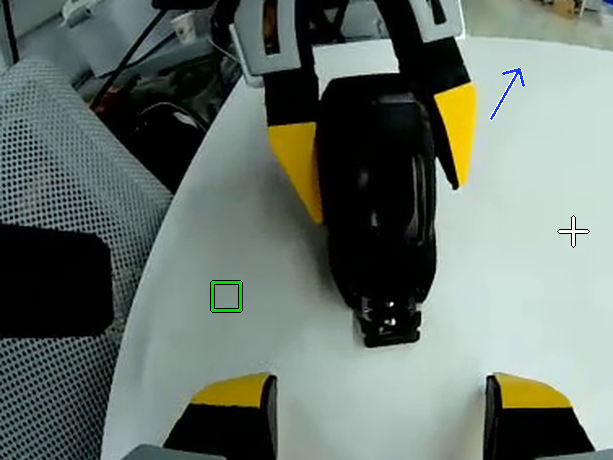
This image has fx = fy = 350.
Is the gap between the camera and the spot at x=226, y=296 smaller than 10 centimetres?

no

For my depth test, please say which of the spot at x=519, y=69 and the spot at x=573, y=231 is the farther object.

the spot at x=519, y=69

